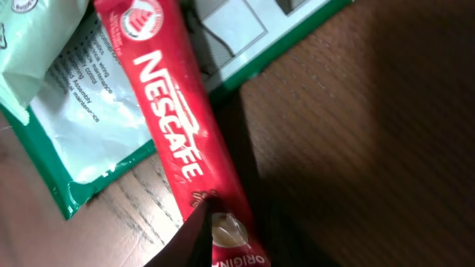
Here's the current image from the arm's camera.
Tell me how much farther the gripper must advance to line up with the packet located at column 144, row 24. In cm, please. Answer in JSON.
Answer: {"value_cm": 1.6}
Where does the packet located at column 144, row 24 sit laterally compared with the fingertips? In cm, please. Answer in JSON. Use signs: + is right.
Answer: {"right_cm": -3.0}
